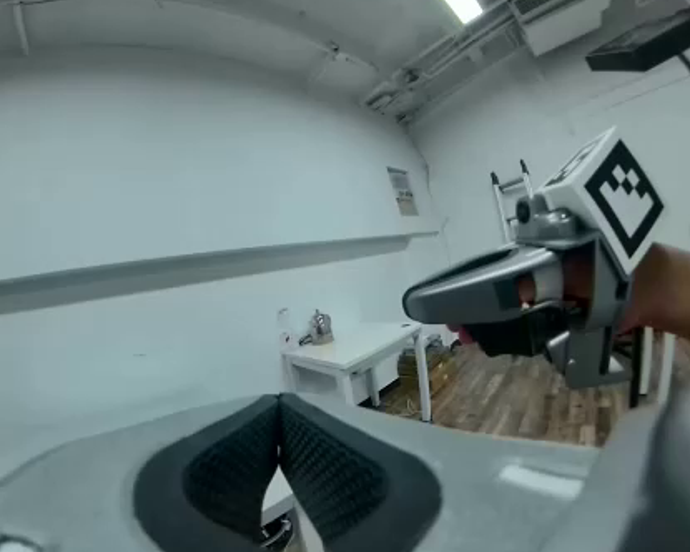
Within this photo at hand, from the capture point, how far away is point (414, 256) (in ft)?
9.512

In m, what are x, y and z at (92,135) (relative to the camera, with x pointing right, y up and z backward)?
(-1.344, 0.823, -0.835)

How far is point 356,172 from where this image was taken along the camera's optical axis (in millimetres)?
2254

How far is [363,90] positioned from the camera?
96.06 inches

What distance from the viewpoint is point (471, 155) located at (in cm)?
281.5

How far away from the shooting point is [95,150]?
85.1 cm

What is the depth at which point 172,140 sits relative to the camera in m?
1.167

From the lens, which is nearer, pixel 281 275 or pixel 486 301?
pixel 486 301

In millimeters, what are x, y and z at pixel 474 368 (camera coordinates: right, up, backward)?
(1372, -932, -2507)

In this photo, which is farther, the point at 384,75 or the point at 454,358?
the point at 454,358

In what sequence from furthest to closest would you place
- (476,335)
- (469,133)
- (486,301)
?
(469,133), (476,335), (486,301)

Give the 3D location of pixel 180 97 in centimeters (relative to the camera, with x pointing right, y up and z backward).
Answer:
(-102.0, 122.5, -122.1)

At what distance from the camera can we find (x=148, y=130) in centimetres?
106.8

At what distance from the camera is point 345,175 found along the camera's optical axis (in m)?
2.137

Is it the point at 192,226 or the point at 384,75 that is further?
the point at 384,75

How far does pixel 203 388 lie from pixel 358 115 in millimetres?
2886

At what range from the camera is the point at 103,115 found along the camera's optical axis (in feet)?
2.883

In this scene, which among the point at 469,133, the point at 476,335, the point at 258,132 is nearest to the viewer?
the point at 476,335

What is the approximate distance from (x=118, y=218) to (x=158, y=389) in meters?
0.976

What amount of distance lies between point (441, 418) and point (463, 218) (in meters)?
2.257

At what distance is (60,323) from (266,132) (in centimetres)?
183.8

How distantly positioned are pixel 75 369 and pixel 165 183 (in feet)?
3.796

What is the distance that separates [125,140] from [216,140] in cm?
57.6
